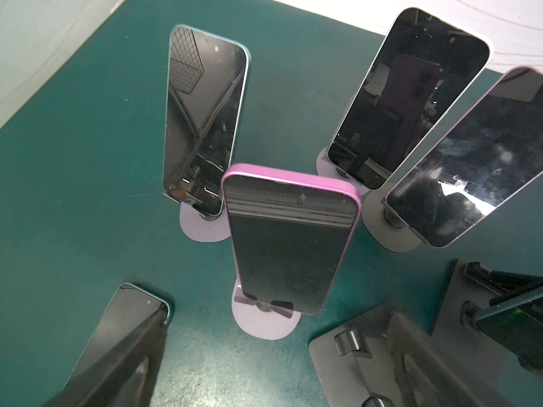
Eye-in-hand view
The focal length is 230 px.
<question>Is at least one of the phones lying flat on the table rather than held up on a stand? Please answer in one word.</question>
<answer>Yes</answer>
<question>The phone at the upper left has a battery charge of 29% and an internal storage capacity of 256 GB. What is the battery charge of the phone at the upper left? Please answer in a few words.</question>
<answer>29%</answer>
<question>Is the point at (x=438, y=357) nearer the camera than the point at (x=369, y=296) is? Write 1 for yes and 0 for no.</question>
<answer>1</answer>
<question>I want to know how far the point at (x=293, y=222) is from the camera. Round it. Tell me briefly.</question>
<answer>Looks like 12cm.</answer>
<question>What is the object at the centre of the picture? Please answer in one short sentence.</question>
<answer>It is a smartphone with a pink edge, held up on a stand.</answer>
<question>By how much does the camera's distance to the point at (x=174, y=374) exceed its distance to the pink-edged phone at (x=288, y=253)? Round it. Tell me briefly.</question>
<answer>Approximately 11cm.</answer>
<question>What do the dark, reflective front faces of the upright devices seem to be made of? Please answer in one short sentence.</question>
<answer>They seem to be made of glass.</answer>
